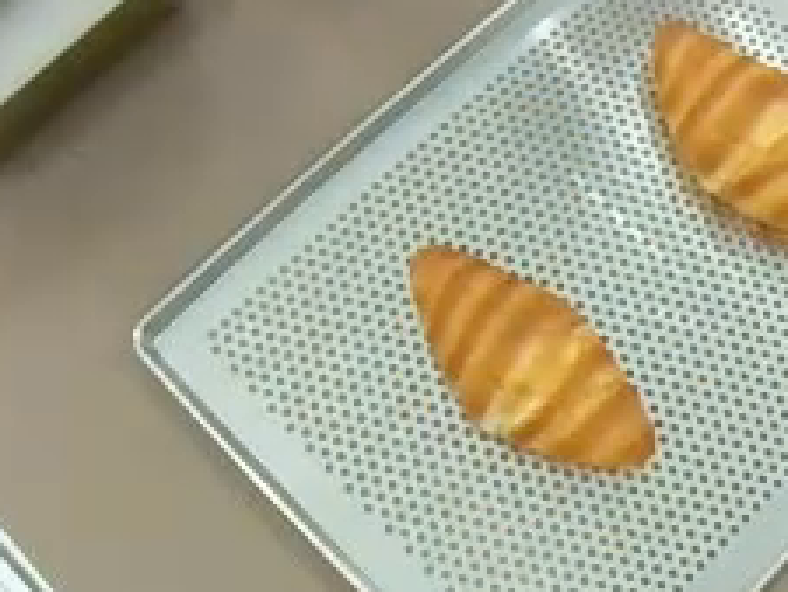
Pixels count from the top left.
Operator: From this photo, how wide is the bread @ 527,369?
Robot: 68 mm.
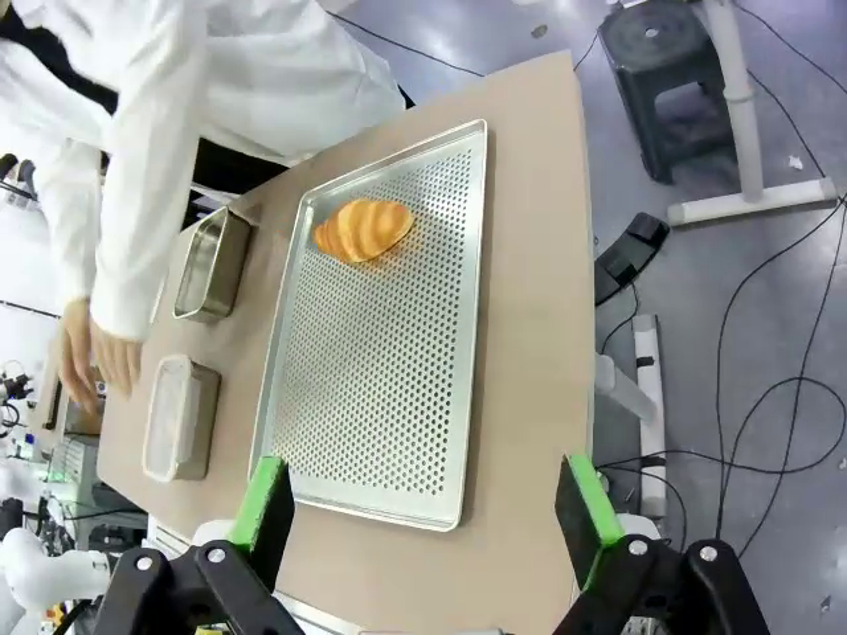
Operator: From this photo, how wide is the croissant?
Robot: 68 mm.
